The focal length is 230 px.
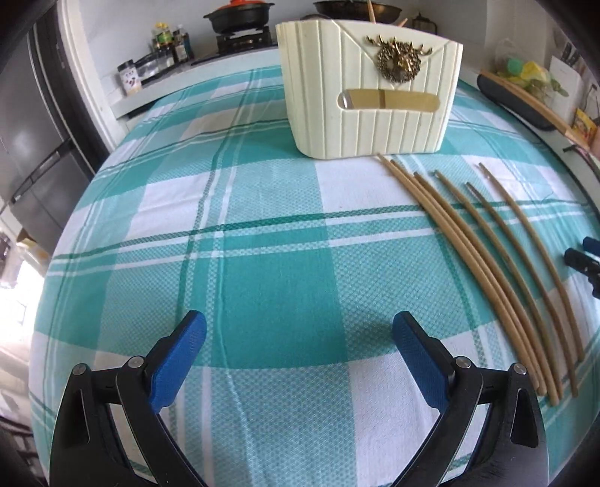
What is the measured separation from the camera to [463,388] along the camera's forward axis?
0.163 feet

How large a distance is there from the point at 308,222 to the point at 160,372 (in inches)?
4.95

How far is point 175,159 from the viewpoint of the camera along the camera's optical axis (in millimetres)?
232

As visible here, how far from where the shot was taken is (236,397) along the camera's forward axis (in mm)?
98

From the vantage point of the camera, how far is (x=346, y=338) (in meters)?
0.113

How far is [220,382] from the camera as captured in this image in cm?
10.2

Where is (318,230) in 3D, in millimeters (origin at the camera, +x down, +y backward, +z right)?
(-12, -153, 13)

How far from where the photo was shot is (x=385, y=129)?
0.567ft

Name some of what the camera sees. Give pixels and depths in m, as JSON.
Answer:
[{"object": "teal-and-white checked tablecloth", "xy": [244, 232], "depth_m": 0.157}, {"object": "spoon", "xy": [345, 101], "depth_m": 0.151}]

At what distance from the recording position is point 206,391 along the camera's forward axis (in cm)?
9.9

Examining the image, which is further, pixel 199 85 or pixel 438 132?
pixel 199 85

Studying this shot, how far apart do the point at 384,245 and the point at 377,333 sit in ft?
0.188

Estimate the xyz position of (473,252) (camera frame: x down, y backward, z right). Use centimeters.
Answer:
(0.3, -12.7, 12.2)

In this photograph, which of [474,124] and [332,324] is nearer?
[332,324]

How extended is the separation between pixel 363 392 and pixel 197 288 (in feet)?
0.372

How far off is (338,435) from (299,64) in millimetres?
227

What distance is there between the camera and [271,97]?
312mm

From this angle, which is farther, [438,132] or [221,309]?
[438,132]
